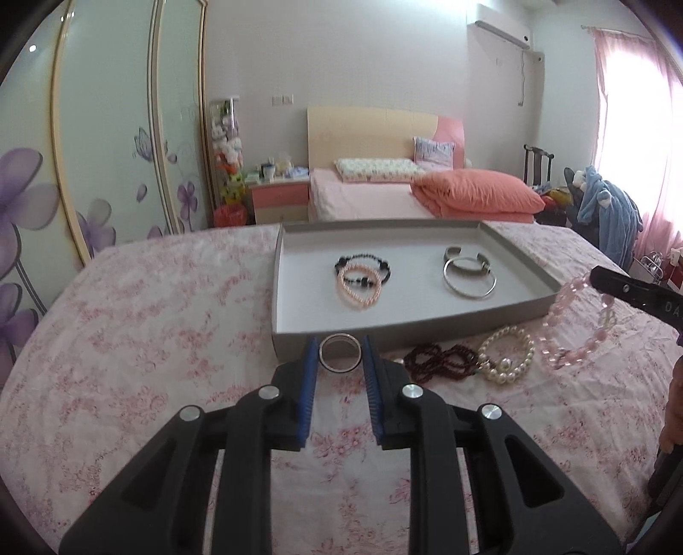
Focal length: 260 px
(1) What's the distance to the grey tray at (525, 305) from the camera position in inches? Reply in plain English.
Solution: The picture puts the grey tray at (525, 305) at a depth of 8.4 in.
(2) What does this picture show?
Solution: It shows a robot gripper over a table with a floral cloth, where bracelets lie in and around a grey and white tray, with a bed, a wardrobe and a bright window in the room behind.
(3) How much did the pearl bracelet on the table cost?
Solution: I can't tell its price from the photo.
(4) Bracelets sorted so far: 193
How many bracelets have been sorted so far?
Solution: 193 bracelets
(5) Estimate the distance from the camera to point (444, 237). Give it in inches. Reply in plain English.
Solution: By my estimate, point (444, 237) is 15.3 in from the camera.
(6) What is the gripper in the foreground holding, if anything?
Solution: It is holding a silver-coloured ring between its fingertips.
